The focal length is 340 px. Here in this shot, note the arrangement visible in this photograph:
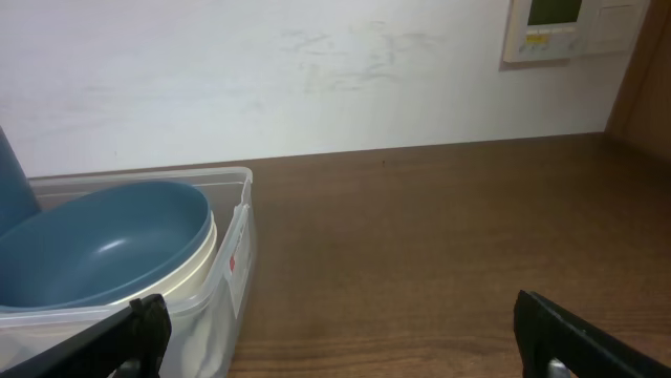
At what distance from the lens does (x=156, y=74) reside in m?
0.55

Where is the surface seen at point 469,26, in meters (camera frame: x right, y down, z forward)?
(0.222, -0.261, 0.549)

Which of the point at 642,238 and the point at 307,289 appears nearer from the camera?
the point at 307,289

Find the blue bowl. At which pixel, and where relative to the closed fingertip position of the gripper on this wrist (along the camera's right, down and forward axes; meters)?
(100,247), offset (-0.235, 0.025, 0.246)

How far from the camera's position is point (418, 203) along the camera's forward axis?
464 millimetres

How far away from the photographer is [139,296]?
0.23 meters

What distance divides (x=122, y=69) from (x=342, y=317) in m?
0.52

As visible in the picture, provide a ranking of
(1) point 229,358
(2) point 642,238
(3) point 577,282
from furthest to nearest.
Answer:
(2) point 642,238 → (3) point 577,282 → (1) point 229,358

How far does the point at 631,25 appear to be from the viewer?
555 mm

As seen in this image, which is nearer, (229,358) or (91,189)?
(229,358)

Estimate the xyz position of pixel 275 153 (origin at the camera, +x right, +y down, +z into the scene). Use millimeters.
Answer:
(-106, -63, 630)

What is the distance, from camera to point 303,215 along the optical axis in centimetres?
45.1

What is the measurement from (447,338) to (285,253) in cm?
18.8

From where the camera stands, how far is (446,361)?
0.860 feet

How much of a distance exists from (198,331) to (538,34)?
0.64 metres

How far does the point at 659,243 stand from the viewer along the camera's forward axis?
369mm

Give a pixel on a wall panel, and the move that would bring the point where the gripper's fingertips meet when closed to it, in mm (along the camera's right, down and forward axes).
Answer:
[556,30], offset (365, -290, 454)

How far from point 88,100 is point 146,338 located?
623 mm

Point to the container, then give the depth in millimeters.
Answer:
(225, 284), 243 millimeters

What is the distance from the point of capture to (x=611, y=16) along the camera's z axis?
21.46 inches
